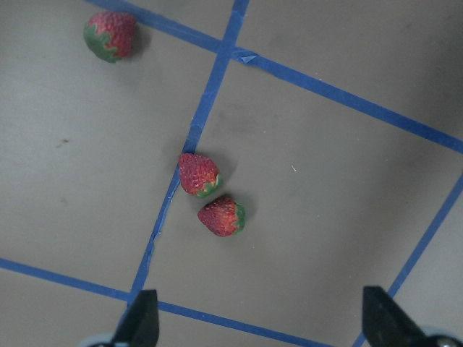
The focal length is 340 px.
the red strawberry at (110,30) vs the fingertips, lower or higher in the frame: Higher.
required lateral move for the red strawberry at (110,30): Left.
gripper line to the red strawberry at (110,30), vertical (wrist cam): 5.6 inches up.
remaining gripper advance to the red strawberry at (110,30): 2.6 inches.
